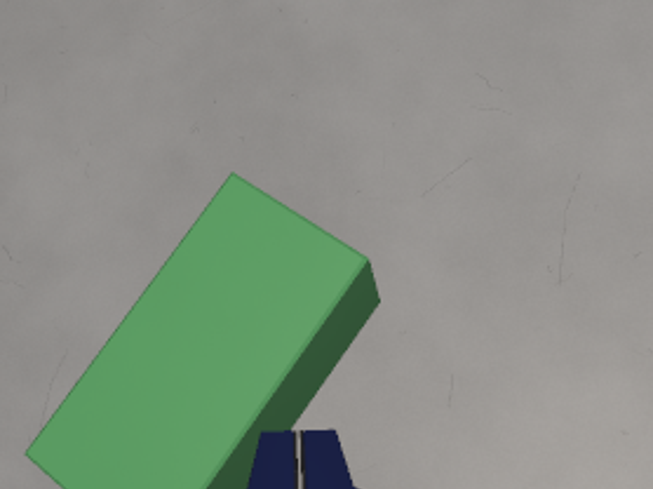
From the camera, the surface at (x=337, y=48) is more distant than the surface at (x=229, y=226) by 63 mm.
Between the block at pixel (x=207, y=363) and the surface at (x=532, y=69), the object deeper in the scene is the surface at (x=532, y=69).
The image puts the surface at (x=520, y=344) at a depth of 201 mm.
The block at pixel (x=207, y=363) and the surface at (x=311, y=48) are 117 mm apart.
